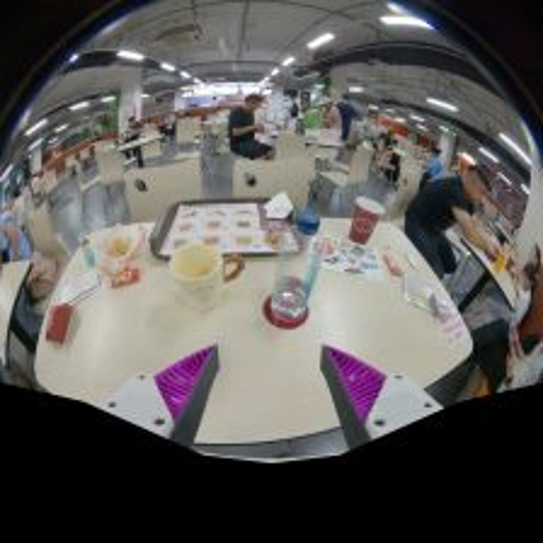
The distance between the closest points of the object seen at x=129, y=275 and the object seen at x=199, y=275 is 13.1 centimeters.
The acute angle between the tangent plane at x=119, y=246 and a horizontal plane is 11°.
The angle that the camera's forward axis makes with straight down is 45°.
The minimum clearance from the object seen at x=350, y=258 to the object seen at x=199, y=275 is 23.0 centimeters.
